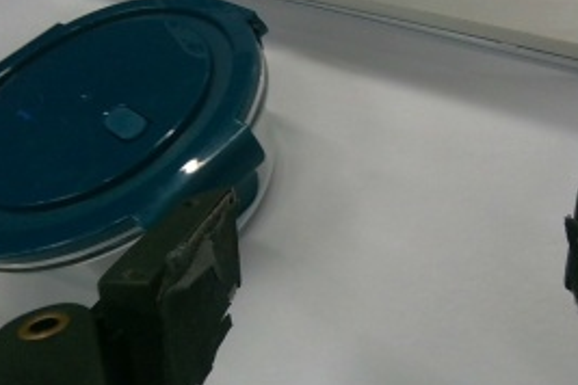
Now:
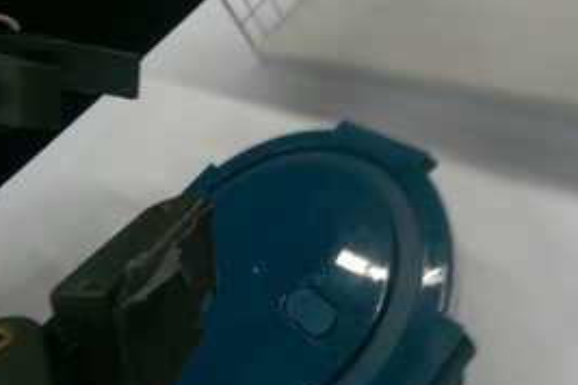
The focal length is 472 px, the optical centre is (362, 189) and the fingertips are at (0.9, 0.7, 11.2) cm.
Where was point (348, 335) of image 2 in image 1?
[153, 138]
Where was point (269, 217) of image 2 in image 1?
[105, 59]
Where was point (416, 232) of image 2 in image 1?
[231, 66]
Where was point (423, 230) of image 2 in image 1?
[236, 65]
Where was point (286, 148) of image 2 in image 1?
[134, 8]
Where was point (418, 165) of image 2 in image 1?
[246, 21]
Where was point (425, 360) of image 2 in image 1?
[213, 150]
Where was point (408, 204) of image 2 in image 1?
[229, 47]
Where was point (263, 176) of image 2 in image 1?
[108, 29]
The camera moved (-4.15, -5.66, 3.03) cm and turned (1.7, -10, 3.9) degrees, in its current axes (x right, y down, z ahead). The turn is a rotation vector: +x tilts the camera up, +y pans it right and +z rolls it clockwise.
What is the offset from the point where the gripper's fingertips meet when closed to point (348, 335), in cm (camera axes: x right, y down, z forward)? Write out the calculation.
Match in image 1: (153, 138)
Lens distortion: small
With the camera's turn undone = (153, 138) rotated by (-1.7, 10, -3.9) degrees = (243, 165)
Shift in y = 165 - 335 = -170 px
Pixels from centre = 165 - 189 = -24 px
Depth = (focal length × move down - pixels from centre × move ahead) / shift = (472 × (-5.66) - (-24) × 3.03) / (-170) = (-2671.52 - (-72.72)) / (-170) = -2598.8 / (-170) = 15.3 cm
Right of the camera = (x - centre x) × depth / focal length = (348 - 362) × 15.3 / 472 = -0.5 cm
Down from the camera = (y - centre y) × depth / focal length = (335 - 189) × 15.3 / 472 = 4.7 cm
Offset = (right, down, depth) - fingertips = (-0.5, 4.7, 15.3) - (0.9, 0.7, 11.2) = (-1.4, 4.0, 4.1) cm
Between the fingers? no
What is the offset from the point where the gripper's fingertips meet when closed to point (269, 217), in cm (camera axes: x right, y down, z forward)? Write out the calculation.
Match in image 1: (105, 59)
Lens distortion: small
With the camera's turn undone = (105, 59) rotated by (-1.7, 10, -3.9) degrees = (198, 97)
Shift in y = 97 - 217 = -120 px
Pixels from centre = 97 - 189 = -92 px
Depth = (focal length × move down - pixels from centre × move ahead) / shift = (472 × (-5.66) - (-92) × 3.03) / (-120) = (-2671.52 - (-278.76)) / (-120) = -2392.76 / (-120) = 19.9 cm
Right of the camera = (x - centre x) × depth / focal length = (269 - 362) × 19.9 / 472 = -3.9 cm
Down from the camera = (y - centre y) × depth / focal length = (217 - 189) × 19.9 / 472 = 1.2 cm
Offset = (right, down, depth) - fingertips = (-3.9, 1.2, 19.9) - (0.9, 0.7, 11.2) = (-4.8, 0.5, 8.7) cm
Between the fingers? no
